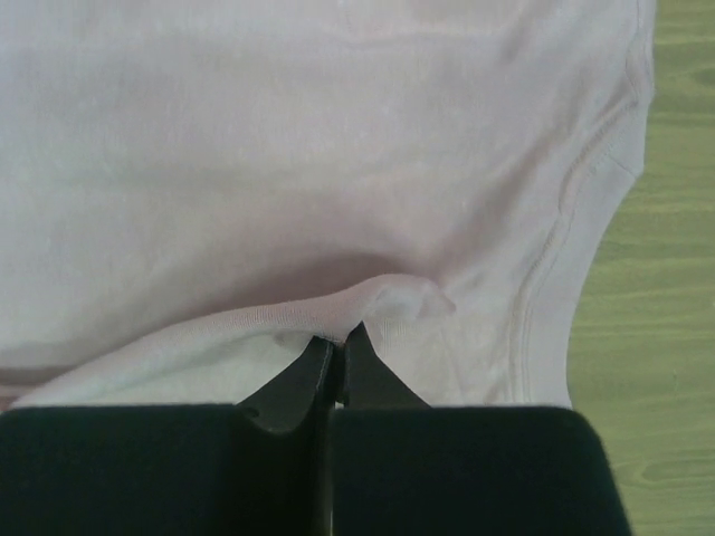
the surface at (632, 217) depth:
19.5 centimeters
nearer to lens (the surface at (581, 410) / the surface at (559, 136)):
the surface at (559, 136)
the surface at (520, 475) distance from the surface at (559, 136):
17.8 centimeters
